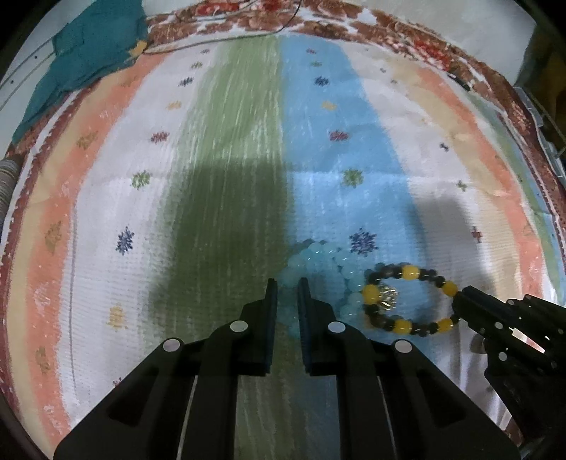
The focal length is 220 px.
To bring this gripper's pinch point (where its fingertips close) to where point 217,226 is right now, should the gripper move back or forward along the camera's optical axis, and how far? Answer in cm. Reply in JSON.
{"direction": "forward", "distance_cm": 2.1}

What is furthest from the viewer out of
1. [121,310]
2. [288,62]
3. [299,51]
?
[299,51]

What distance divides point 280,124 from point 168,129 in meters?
0.12

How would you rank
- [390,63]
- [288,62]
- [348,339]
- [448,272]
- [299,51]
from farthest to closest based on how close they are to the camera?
[390,63] > [299,51] > [288,62] > [448,272] > [348,339]

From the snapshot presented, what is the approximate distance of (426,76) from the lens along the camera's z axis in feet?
1.07

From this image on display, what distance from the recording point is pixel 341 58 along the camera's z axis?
0.29m

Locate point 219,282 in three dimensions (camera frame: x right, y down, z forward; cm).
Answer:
(-4.4, 3.2, 13.6)

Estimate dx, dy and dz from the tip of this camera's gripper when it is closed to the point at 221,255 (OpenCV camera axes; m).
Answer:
(-0.044, -0.020, 0.013)

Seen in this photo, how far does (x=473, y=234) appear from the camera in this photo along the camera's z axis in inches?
6.58

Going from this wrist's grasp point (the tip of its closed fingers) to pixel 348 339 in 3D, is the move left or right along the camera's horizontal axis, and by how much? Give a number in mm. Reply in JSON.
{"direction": "right", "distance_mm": 23}

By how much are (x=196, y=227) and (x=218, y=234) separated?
0.02 metres

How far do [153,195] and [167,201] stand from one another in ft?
0.06

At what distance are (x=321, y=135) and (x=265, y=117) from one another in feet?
0.20

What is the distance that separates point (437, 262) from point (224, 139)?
0.731 feet

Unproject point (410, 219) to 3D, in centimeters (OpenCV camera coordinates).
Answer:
(10.8, -1.2, 16.8)

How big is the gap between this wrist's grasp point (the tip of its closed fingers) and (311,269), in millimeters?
26

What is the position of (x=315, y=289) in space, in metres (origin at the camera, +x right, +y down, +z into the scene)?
(0.019, 0.037, 0.142)

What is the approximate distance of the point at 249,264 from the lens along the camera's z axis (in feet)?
0.47

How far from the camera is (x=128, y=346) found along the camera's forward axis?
10.7 cm

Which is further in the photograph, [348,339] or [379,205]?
[379,205]

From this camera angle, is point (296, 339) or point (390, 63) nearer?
point (296, 339)

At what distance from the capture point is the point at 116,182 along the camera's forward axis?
15.5 cm

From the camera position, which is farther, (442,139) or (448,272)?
(442,139)

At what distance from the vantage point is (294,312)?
133 mm

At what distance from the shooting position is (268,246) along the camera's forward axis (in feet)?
0.49

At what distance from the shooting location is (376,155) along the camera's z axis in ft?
0.63

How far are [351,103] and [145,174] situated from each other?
24.4 centimetres
